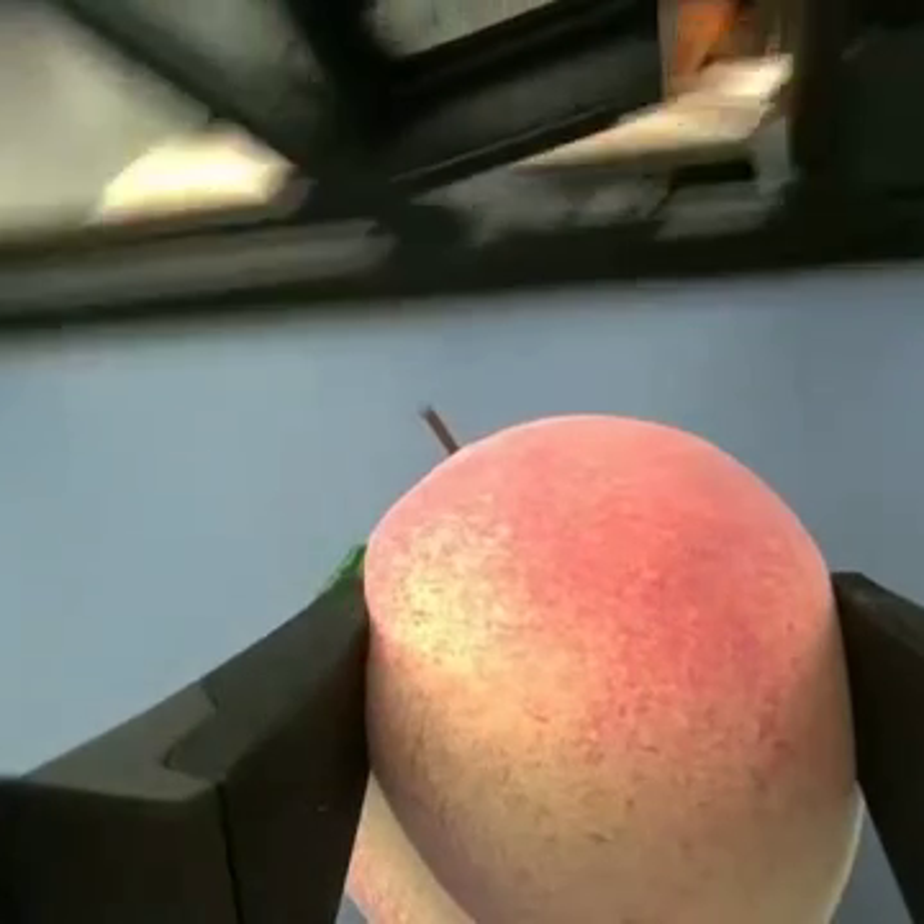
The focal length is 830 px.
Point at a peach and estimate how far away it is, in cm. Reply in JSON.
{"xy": [612, 755], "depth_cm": 7.6}
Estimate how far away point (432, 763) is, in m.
0.080
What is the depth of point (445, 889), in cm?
8.4
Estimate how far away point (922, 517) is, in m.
0.147
